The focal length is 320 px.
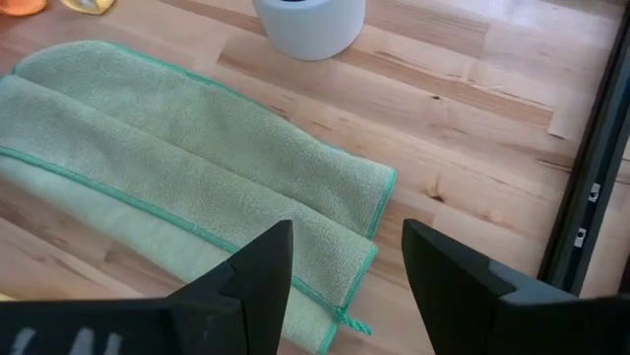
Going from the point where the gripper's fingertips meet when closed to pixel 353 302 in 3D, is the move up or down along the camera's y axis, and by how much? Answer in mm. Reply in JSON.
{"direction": "down", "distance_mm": 82}

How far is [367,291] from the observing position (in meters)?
0.260

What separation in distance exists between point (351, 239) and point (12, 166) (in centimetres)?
35.3

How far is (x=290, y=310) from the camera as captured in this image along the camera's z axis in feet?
0.867

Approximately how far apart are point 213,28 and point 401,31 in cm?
19.0

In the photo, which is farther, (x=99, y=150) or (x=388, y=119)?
(x=99, y=150)

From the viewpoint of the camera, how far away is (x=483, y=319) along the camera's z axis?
6.2 centimetres

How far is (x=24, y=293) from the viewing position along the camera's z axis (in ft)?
0.972

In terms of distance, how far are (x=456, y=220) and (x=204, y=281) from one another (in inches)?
9.48

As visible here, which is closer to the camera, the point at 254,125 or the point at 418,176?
the point at 418,176

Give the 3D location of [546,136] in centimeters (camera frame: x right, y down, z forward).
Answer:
(19.1, -3.5, 26.7)

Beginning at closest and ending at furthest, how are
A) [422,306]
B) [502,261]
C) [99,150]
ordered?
[422,306], [502,261], [99,150]

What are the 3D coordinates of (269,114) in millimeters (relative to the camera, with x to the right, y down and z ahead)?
(-49, -60, 298)

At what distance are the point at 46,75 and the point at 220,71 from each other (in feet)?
0.646

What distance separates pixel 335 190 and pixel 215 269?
21.1 centimetres

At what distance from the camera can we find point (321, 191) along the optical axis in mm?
280

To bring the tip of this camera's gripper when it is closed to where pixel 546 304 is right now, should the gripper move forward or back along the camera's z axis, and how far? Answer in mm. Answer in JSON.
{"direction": "back", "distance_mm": 58}

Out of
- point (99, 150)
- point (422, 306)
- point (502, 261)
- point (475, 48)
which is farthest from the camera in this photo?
point (99, 150)

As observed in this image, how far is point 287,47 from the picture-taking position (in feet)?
0.964

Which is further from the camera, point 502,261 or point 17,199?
point 17,199

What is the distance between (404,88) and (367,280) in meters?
0.172

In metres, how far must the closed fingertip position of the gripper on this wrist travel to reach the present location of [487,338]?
0.054

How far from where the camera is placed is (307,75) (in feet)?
0.997

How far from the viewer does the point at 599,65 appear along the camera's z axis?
273 millimetres

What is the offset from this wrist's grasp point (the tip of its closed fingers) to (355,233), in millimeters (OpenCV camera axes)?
(19, 27, 159)

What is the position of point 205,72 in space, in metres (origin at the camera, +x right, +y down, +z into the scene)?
(-0.116, -0.106, 0.318)

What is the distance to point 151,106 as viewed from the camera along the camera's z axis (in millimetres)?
318
